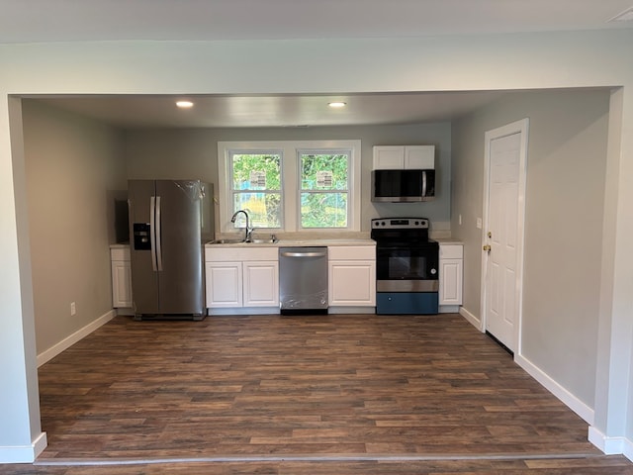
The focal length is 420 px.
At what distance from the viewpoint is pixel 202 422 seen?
2623 mm

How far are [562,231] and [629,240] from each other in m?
0.68

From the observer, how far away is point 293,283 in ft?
16.0

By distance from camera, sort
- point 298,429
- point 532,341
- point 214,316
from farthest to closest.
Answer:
point 214,316, point 532,341, point 298,429

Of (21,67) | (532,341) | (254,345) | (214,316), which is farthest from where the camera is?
(214,316)

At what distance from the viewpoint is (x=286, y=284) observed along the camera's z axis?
16.0ft

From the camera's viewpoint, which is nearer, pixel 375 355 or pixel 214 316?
pixel 375 355

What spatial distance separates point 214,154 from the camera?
5.33 m

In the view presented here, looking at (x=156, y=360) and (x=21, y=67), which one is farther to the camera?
(x=156, y=360)

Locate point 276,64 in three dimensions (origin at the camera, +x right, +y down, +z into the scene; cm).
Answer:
(-21, -90, 218)

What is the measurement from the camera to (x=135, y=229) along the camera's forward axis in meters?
4.64

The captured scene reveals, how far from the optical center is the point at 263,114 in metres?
4.29

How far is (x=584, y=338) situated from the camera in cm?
261

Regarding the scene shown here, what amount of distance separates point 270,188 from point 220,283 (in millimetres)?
1410

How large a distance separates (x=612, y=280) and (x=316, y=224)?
3.68 m

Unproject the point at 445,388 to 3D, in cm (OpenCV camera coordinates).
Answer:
(94, 110, 304)

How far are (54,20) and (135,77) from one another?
0.40m

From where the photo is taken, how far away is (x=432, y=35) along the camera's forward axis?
7.02 feet

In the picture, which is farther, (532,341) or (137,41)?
(532,341)

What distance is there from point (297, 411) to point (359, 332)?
5.41 feet

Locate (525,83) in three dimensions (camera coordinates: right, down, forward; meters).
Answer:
(1.08, -0.79, 2.15)

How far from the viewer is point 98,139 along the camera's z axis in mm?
4582

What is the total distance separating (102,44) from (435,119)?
12.1 ft
